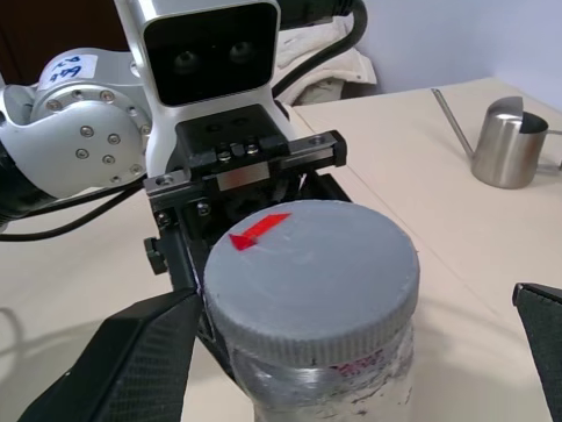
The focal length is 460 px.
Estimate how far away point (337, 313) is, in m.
0.090
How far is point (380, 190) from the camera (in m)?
0.521
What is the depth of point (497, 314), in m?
0.378
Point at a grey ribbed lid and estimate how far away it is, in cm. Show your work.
Location: (315, 277)
Edges: (204, 284), (418, 284)
Span in the image = 418 - 204 = 214 px
True span ~ 4.5 cm
Distance = focal length * true span / span in the image = 460 * 4.5 / 214 = 9.7 cm
